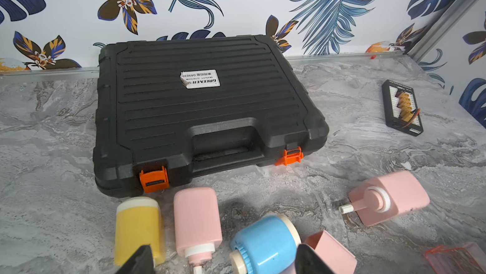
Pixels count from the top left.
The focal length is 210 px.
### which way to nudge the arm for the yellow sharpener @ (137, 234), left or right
Left.

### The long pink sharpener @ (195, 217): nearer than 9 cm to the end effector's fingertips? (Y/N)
N.

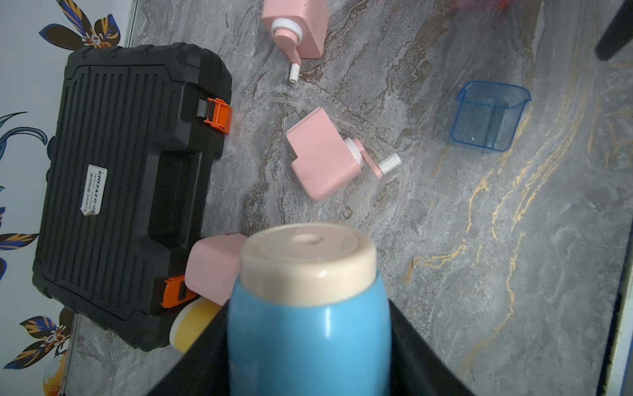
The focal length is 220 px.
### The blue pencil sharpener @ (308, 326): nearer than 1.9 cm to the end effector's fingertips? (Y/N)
N.

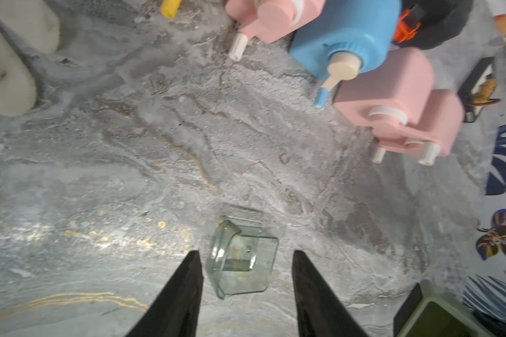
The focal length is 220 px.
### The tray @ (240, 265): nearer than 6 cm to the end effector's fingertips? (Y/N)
N.

